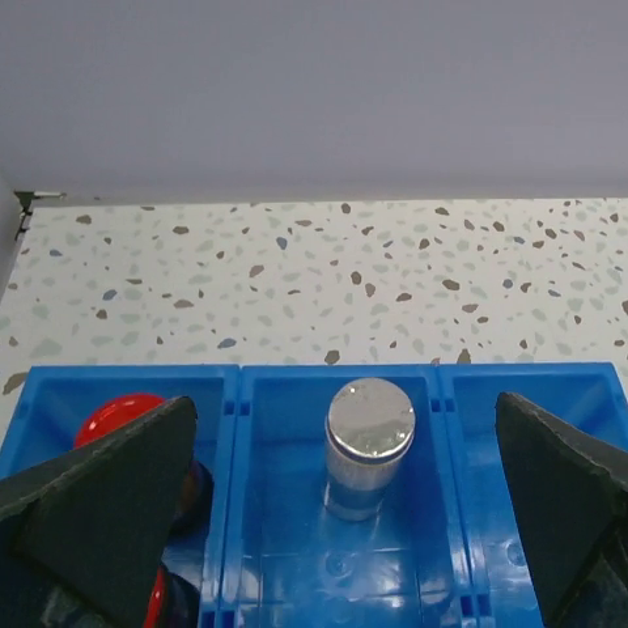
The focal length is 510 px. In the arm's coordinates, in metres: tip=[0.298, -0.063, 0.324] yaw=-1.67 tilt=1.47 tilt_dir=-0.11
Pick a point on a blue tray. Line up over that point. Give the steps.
Blue tray: pixel (437, 561)
Where the gripper would land: (327, 583)
Gap right in the picture ≈ 0.074 m
Gap up in the picture ≈ 0.002 m
Picture right, in the arm's axes = (cos(yaw), sin(yaw)) = (cos(-1.67), sin(-1.67)) = (-0.099, -0.995)
Picture up, in the arm's axes = (-sin(yaw), cos(yaw)) = (0.995, -0.099)
Move = gap right · picture right + gap up · picture up = 0.074 · (-0.099, -0.995) + 0.002 · (0.995, -0.099) = (-0.005, -0.074) m
Goal = tip + move = (0.298, -0.063) + (-0.005, -0.074) = (0.293, -0.137) m
Length of the move = √((-0.005)² + (-0.074)²) = 0.074 m
Already lined up (within 0.02 m)? 0.074 ≥ 0.02, so no
